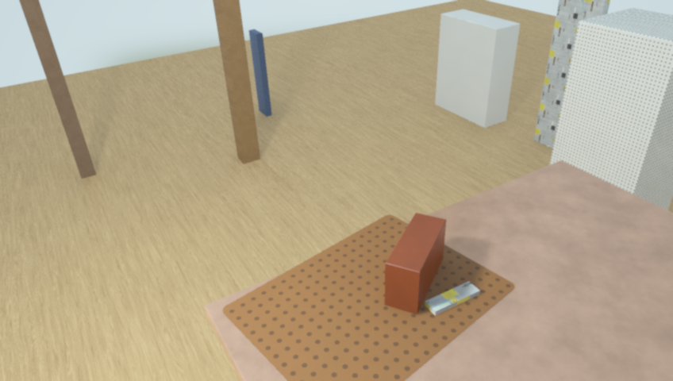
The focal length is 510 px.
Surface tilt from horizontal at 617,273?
0°

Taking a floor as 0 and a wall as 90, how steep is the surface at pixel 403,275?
90°

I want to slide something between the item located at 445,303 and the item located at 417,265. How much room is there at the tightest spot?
5 millimetres

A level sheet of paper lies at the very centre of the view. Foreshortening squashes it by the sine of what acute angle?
32°

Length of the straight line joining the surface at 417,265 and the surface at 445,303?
98 millimetres

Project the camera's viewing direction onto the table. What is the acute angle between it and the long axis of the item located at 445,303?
63°

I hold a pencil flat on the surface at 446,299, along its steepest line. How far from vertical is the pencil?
90°

